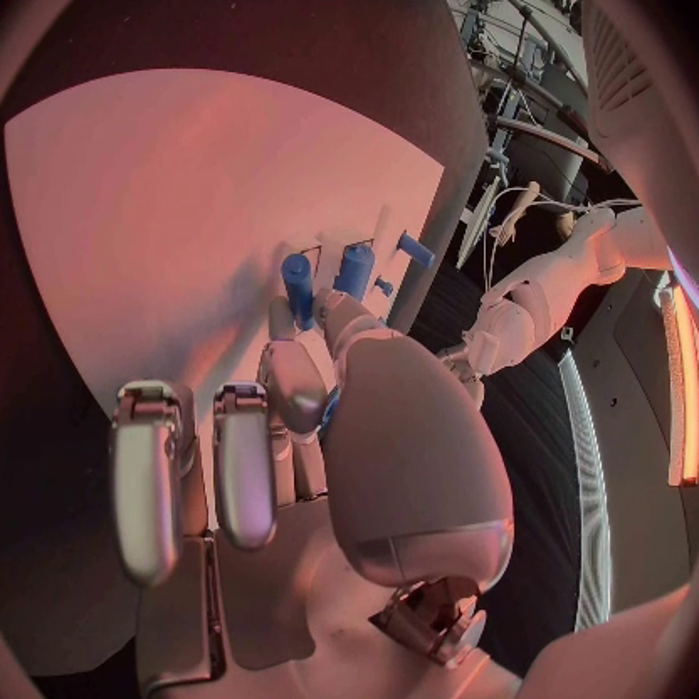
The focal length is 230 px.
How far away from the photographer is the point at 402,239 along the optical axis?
0.248 meters

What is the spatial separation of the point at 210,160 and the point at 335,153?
0.077 m

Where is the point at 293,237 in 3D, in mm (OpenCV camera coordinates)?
(-33, -54, 126)

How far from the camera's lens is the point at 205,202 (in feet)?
0.243

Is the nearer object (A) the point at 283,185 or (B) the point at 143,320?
(B) the point at 143,320

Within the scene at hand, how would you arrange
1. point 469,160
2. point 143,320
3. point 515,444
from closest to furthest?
point 143,320 < point 469,160 < point 515,444

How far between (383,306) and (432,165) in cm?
17.3

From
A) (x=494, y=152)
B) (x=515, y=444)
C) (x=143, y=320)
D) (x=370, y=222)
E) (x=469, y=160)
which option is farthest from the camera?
(x=515, y=444)

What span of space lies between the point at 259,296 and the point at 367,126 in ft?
0.381

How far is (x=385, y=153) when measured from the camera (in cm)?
15.7

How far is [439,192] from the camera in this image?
319mm

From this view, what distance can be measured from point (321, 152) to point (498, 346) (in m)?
0.329

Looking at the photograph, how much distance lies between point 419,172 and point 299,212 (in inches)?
6.91

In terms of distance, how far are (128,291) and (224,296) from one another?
0.049 m

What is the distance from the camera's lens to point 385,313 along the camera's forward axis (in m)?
0.370

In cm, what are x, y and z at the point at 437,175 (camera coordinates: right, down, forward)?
(12.6, -19.4, 27.2)

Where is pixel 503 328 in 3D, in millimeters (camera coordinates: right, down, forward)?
(249, -30, 322)

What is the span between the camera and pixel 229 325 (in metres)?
0.116

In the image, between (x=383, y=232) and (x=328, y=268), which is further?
(x=383, y=232)

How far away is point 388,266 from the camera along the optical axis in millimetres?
264

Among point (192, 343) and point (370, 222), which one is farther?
point (370, 222)

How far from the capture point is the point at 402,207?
22.5cm

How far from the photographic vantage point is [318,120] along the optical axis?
3.82 inches
